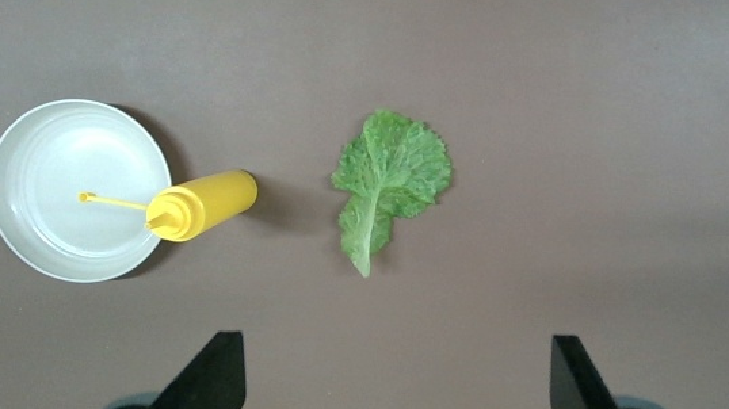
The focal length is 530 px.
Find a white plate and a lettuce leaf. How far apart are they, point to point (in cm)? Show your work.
White plate: at (64, 148), depth ≈ 57.1 cm
Lettuce leaf: at (396, 167), depth ≈ 55.9 cm
Gap across the image ≈ 36.7 cm
Depth gap = 57.1 − 55.9 = 1.2 cm
Straight-line distance = √(gap across the image² + depth gap²) = √(36.7² + 1.2²) = 36.7 cm
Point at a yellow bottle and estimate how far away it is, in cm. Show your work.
Pixel: (184, 209)
Opposite edges: (190, 182), (212, 226)
Size in the image = √((212 − 190)² + (226 − 182)²) = 49 px
Actual size ≈ 4.3 cm
Depth = focal length × actual size / size in the image = 530 × 4.3 / 49 = 46.5 cm
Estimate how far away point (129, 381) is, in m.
0.60
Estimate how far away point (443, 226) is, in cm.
58.0
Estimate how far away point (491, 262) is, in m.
0.58
